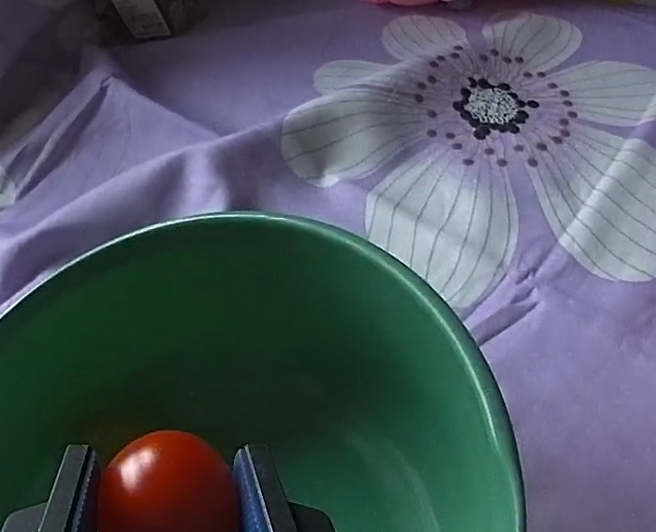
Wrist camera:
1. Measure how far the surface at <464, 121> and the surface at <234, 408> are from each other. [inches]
8
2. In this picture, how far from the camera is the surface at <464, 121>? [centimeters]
31
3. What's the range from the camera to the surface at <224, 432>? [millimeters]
208
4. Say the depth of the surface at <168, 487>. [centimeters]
10
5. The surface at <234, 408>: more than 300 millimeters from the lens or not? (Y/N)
N
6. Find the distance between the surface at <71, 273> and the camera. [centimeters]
19
